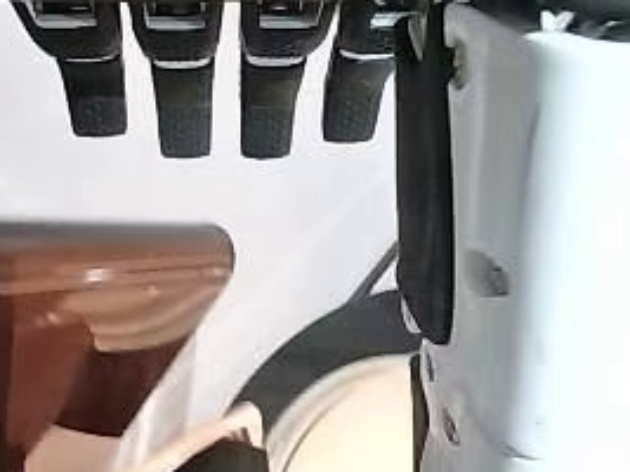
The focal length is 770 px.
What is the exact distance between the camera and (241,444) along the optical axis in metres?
0.378

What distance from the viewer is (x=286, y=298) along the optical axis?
1183mm

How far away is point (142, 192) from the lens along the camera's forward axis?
0.910m

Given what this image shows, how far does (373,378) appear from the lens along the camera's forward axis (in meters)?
0.559

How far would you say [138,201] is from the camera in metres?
0.906

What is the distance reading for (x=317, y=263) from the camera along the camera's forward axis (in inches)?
50.15

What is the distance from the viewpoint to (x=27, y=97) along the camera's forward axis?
0.762 metres
